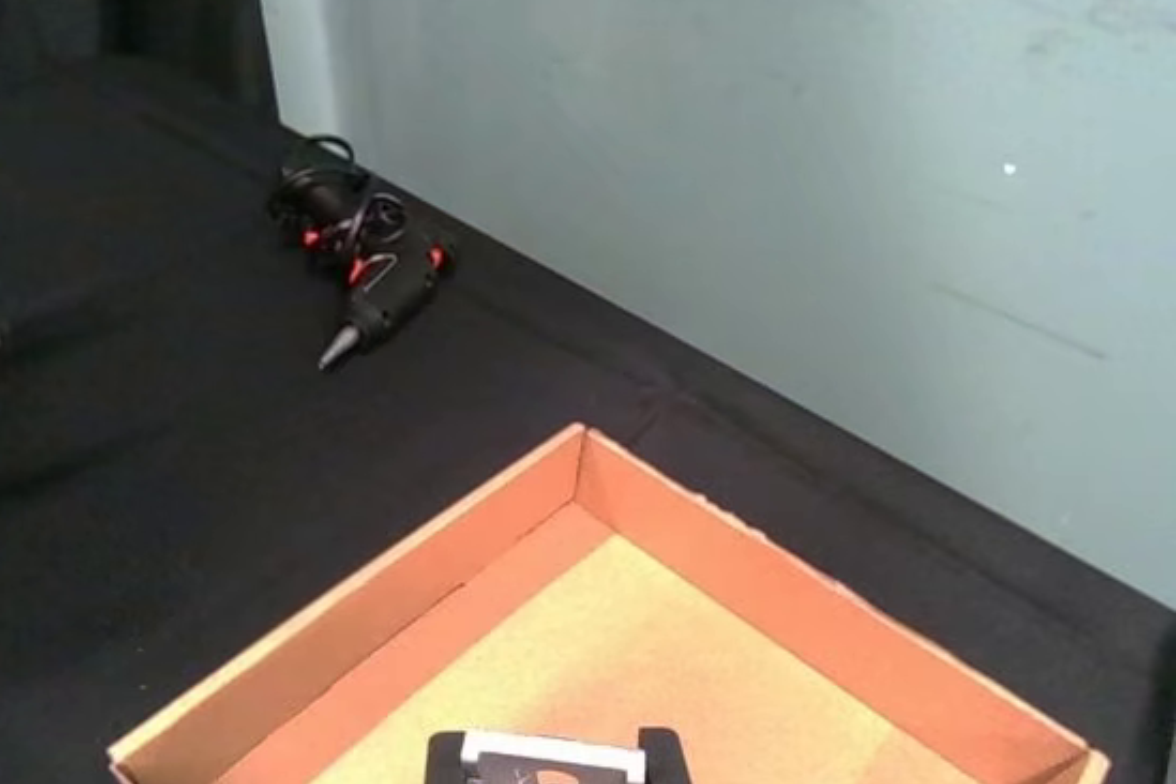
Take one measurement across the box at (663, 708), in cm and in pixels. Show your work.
Real size ≈ 25.5 cm
Endpoints: (177, 702), (1040, 714)
Size in pixels = √((1040 - 177)² + (714 - 702)²) = 863 px
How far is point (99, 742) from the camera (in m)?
0.27
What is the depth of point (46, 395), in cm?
37.9
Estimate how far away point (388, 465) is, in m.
0.36
